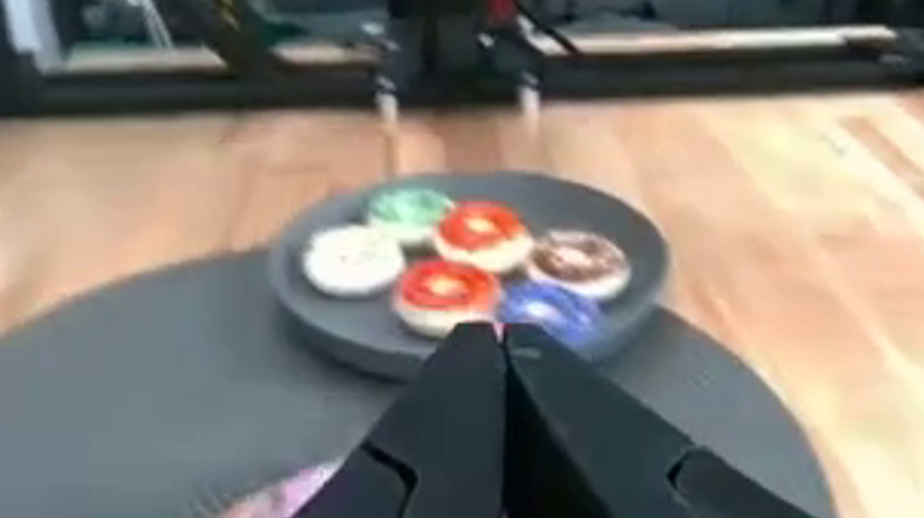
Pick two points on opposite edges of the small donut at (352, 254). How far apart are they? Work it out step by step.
Actual size ≈ 5.0 cm
Edges: (303, 262), (404, 262)
Size in the image = 404 - 303 = 101 px
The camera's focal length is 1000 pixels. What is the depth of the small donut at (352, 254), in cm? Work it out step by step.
Distance from the camera = focal length × actual size / size in the image = 1000 × 5.0 / 101 = 49.5 cm
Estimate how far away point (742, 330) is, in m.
0.46
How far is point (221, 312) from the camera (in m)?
0.49
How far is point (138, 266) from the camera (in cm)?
53.6
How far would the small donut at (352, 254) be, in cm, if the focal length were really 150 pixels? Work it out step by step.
Distance from the camera = focal length × actual size / size in the image = 150 × 5.0 / 101 = 7.4 cm
